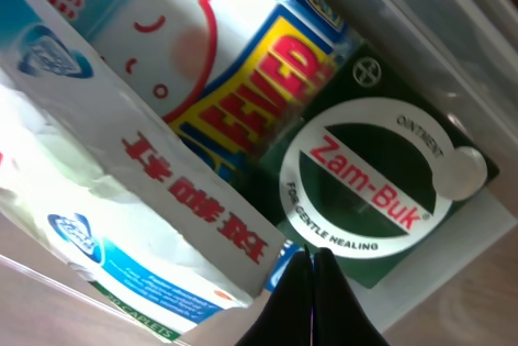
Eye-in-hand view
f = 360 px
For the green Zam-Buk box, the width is 63 millimeters.
